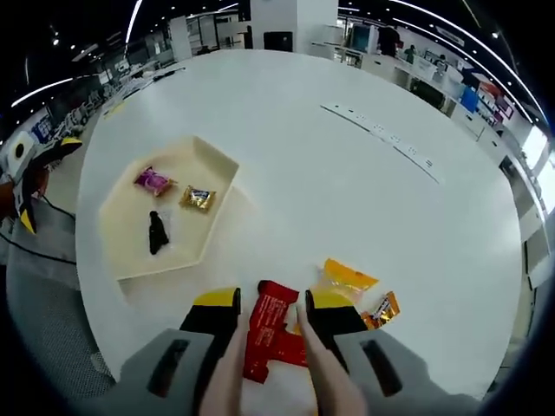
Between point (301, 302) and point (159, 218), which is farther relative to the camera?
point (159, 218)

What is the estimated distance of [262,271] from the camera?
16.7cm

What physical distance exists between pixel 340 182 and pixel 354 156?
6.5 cm

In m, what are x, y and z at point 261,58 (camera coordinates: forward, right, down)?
(0.706, -0.072, -0.785)

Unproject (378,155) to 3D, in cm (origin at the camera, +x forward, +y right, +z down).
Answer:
(25.6, 16.9, -8.9)

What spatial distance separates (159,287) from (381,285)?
23.0cm

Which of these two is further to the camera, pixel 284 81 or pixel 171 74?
pixel 171 74

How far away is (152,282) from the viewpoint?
157mm

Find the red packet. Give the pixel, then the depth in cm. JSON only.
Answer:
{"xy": [270, 340], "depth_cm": 12.3}

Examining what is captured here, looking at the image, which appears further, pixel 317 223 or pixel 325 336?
pixel 317 223

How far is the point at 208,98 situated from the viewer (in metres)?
0.398

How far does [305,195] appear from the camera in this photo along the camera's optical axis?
0.701ft

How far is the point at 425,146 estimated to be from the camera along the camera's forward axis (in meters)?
0.282

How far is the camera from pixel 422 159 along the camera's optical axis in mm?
257

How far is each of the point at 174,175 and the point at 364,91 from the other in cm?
56.5

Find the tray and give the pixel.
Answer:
(117,221)

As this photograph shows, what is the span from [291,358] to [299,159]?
235mm

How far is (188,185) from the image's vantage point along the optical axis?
0.717 ft

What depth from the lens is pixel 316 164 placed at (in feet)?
0.798

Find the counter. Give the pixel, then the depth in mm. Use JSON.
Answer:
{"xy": [347, 173], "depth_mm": 233}
